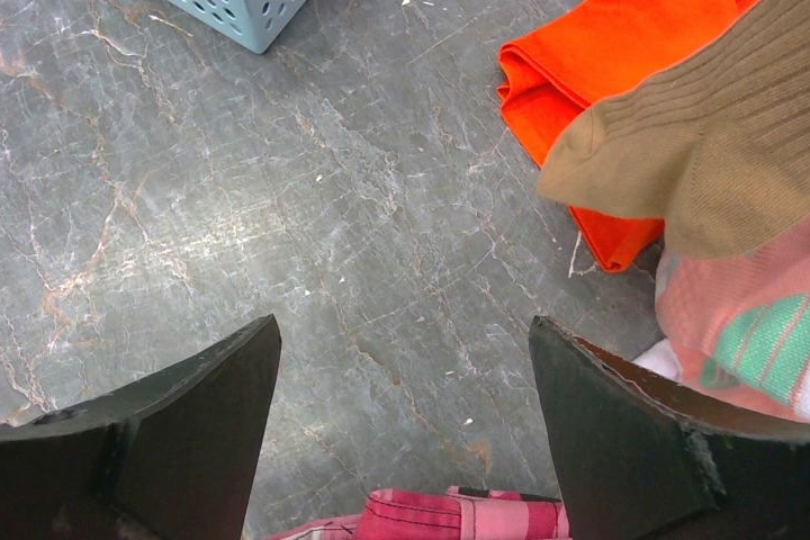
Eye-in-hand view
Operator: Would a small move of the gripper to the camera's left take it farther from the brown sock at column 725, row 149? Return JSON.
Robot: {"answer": "yes"}
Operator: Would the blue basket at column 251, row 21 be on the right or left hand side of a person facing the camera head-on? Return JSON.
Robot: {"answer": "right"}
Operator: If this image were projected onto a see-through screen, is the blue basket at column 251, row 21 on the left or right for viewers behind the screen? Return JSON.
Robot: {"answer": "right"}
